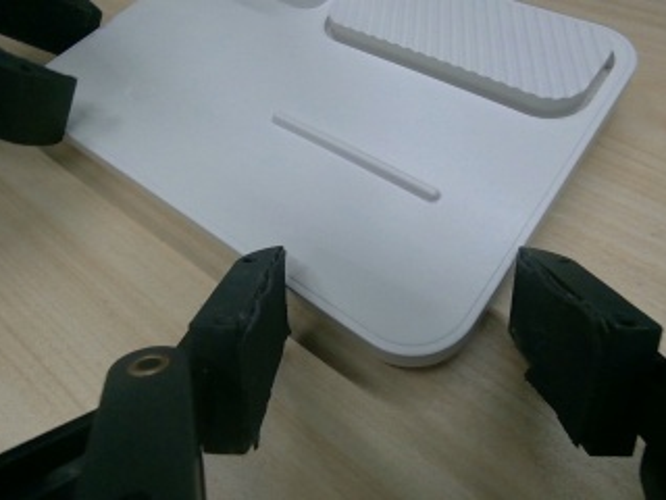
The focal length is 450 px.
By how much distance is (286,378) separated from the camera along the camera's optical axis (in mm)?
107

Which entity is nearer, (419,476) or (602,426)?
(602,426)

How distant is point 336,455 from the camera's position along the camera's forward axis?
0.317 feet

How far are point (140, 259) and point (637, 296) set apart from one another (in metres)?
0.132

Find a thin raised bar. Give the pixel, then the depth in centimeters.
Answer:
(354, 157), 12.1 centimeters

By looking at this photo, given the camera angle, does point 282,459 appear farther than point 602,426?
Yes

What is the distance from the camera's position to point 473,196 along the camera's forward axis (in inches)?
4.34

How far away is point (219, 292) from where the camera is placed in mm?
76

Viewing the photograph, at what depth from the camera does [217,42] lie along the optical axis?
0.521ft

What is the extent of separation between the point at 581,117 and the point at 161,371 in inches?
4.62

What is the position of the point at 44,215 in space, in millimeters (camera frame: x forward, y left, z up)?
(145, 89, 11)

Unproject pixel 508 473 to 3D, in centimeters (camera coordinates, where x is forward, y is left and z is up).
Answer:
(9.0, -3.6, -4.6)

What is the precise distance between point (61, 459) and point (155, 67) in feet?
0.435

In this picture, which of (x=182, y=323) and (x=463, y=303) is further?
(x=182, y=323)

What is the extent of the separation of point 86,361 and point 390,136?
9.8 centimetres

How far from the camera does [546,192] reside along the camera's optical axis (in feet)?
0.353

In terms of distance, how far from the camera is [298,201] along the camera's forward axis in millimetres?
118

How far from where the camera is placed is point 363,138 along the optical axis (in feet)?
0.409
